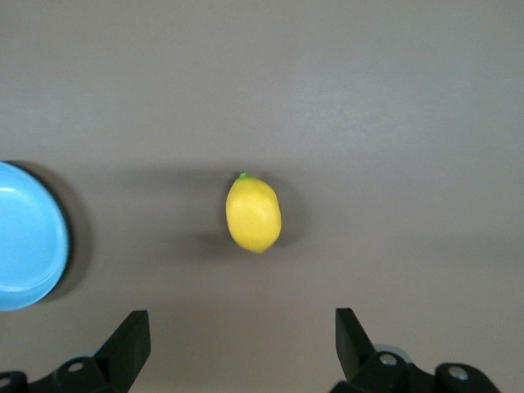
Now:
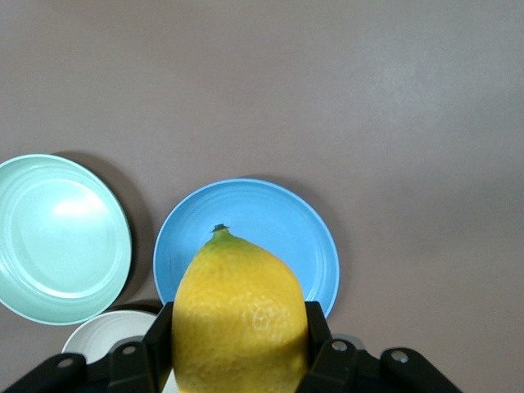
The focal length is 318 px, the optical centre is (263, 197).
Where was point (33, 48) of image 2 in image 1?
out of view
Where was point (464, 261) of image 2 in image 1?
[174, 278]
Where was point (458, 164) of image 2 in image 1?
[181, 201]
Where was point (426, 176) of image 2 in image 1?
[156, 203]
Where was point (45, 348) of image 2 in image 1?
out of view
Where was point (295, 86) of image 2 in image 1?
[68, 100]
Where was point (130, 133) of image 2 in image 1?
out of view
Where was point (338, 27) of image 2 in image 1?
[109, 63]
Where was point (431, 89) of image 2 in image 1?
[170, 135]
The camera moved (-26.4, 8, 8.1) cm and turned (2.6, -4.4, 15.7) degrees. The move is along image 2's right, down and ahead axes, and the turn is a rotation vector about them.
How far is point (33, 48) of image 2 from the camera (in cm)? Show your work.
Same point in image 1: out of view, so can't triangulate
Depth by eye ≈ 35.2 cm
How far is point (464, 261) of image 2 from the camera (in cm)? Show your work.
Same point in image 1: (174, 278)
Lens distortion: small
Corrected for the turn = (174, 278) rotated by (-2.6, 4.4, -15.7) degrees = (225, 310)
Shift in x = 225 - 464 = -239 px
Pixels from centre = 225 - 263 = -38 px
Depth = (focal length · move right - pixels from centre · move ahead) / shift = (318 · (-26.4) - (-38) · 8.1) / (-239) = (-8395.2 - (-307.8)) / (-239) = -8087.4 / (-239) = 33.8 cm
